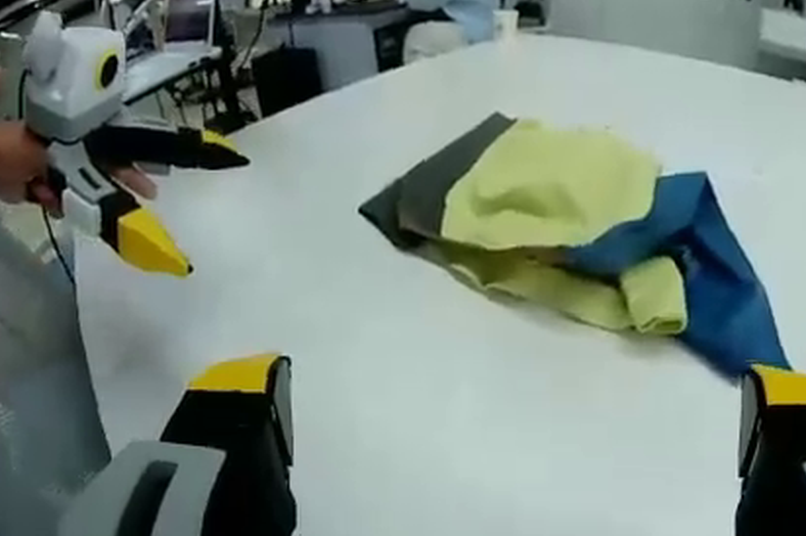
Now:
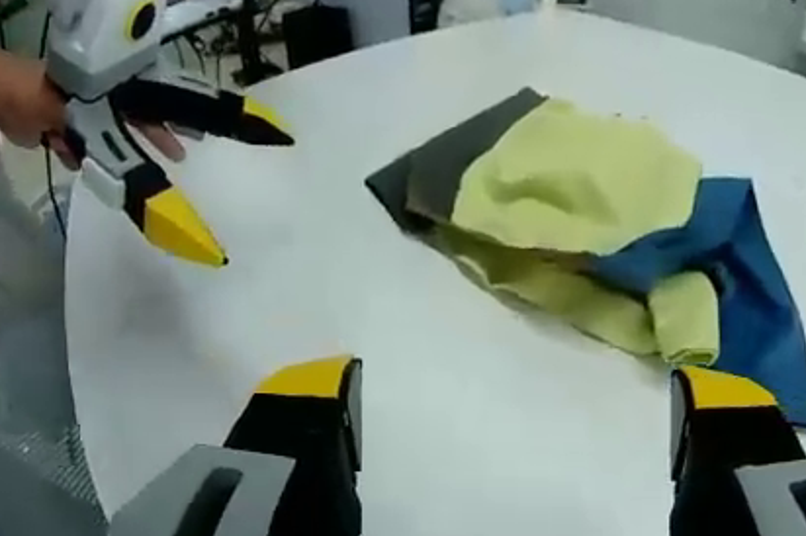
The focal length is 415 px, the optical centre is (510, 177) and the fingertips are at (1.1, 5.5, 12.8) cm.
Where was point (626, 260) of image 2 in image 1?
[599, 250]
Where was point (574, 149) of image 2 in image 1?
[544, 162]
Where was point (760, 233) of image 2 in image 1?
[719, 218]
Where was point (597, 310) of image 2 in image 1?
[576, 296]
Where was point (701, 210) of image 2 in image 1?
[660, 203]
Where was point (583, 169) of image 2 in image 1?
[554, 179]
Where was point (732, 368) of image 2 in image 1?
[705, 335]
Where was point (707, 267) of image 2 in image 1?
[673, 251]
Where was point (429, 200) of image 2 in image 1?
[419, 220]
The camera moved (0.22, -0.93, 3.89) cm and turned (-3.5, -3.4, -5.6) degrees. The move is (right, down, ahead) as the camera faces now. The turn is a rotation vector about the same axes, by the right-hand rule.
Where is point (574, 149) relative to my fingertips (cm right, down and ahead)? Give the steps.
In image 1: (544, 162)
Lens distortion: small
Without the rotation = (544, 162) rotated by (3.5, 3.4, 5.6) degrees = (572, 141)
Parallax in y = 141 − 149 = -8 px, too small to triangulate
Depth ≈ 33.3 cm
Right of the camera = (x − centre x) × depth / focal length = (574 − 510) × 33.3 / 415 = 5.1 cm
Down from the camera = (y − centre y) × depth / focal length = (149 − 177) × 33.3 / 415 = -2.2 cm
Offset = (right, down, depth) − fingertips = (5.1, -2.2, 33.3) − (1.1, 5.5, 12.8) = (4.0, -7.7, 20.5) cm
Between the fingers? no
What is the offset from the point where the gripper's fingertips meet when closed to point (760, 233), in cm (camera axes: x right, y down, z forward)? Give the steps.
In image 1: (719, 218)
Lens distortion: too large to triangulate
Depth ≈ 29.0 cm
Right of the camera ≈ 20.2 cm
Down from the camera ≈ 4.5 cm
Offset = (right, down, depth) − fingertips = (20.2, 4.5, 29.0) − (1.1, 5.5, 12.8) = (19.1, -1.0, 16.2) cm
Between the fingers? no
